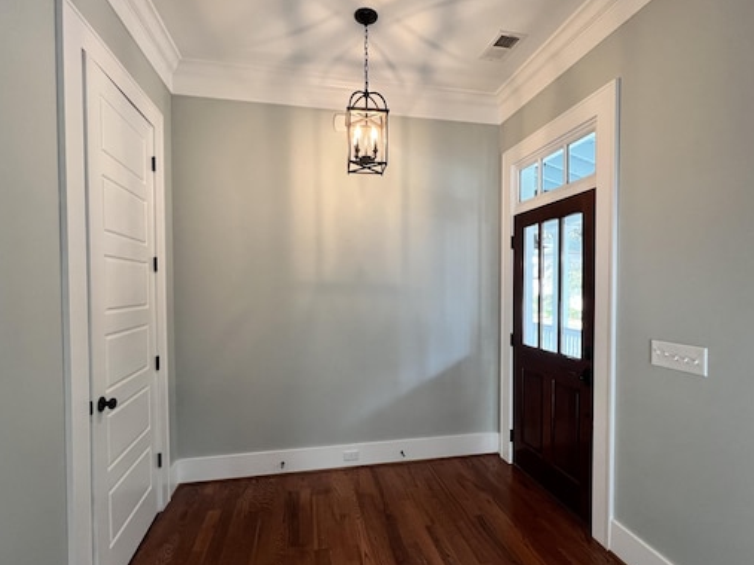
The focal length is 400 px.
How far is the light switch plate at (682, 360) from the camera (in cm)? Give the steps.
Edges: (649, 353), (708, 362)
Real size ≈ 26.1 cm
Apparent size = √((708 − 649)² + (362 − 353)²) = 60 px
Distance from the camera = focal length × real size / apparent size = 400 × 26.1 / 60 = 174.0 cm
